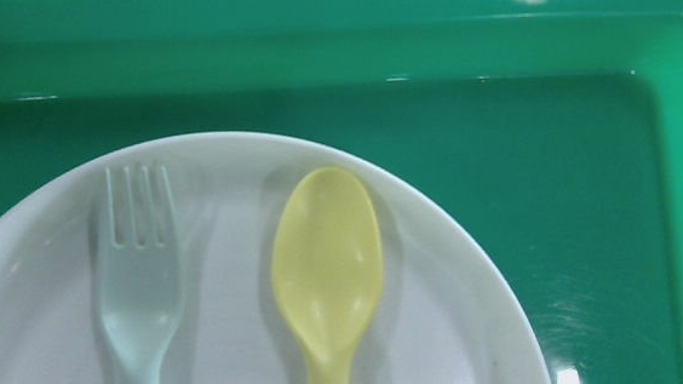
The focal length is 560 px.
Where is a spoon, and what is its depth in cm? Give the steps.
Location: (328, 259)
Opposite edges: (275, 300), (380, 300)
Apparent size = 380 - 275 = 105 px
Actual size: about 3.1 cm
Depth = focal length * actual size / apparent size = 560 * 3.1 / 105 = 16.5 cm
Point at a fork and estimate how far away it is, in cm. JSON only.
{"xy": [138, 278], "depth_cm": 16.6}
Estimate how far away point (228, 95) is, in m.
0.182
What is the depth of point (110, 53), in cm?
15.9
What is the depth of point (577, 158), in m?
0.188
